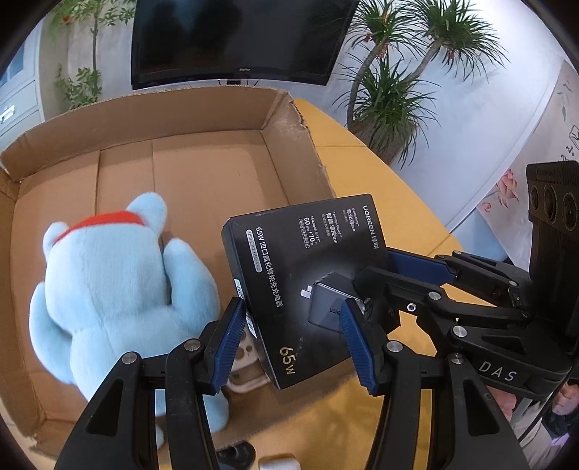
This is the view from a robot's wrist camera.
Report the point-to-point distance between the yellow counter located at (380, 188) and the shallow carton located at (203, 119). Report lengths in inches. 18.4
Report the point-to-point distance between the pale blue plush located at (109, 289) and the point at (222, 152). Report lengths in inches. 9.3
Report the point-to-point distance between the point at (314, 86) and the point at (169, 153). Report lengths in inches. 59.9
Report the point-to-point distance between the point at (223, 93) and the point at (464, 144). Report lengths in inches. 69.5
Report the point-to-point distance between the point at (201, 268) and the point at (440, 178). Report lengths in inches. 74.7
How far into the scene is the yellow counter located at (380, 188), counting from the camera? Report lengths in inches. 21.7
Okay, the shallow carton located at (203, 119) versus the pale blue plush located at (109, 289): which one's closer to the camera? pale blue plush
